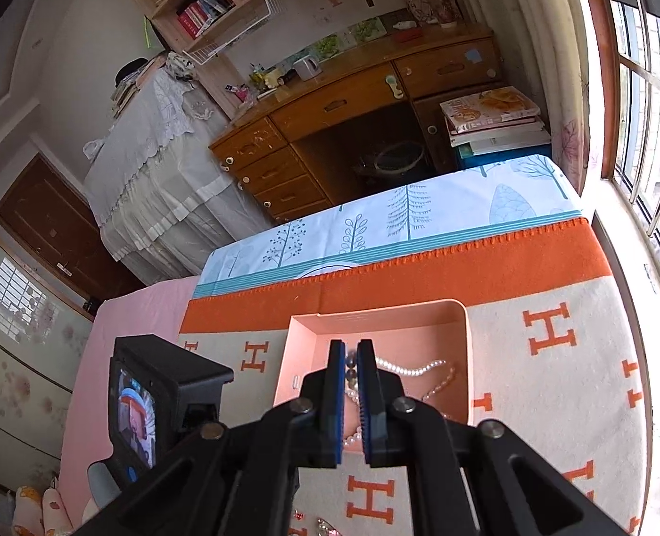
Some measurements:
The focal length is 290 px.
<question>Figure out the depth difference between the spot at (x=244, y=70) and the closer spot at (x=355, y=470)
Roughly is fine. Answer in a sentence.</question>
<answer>The spot at (x=244, y=70) is farther by 1.0m.</answer>
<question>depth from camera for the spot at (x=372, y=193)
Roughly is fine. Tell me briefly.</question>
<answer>1.4m.</answer>
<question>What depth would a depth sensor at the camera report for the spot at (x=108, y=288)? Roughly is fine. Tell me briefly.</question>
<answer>Depth: 2.3m.</answer>
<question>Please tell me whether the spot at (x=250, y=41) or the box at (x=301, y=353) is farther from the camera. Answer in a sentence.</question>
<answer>The spot at (x=250, y=41) sits farther back.</answer>
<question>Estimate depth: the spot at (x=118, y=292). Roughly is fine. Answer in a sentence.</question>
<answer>The camera is 2.3m from the spot at (x=118, y=292).</answer>
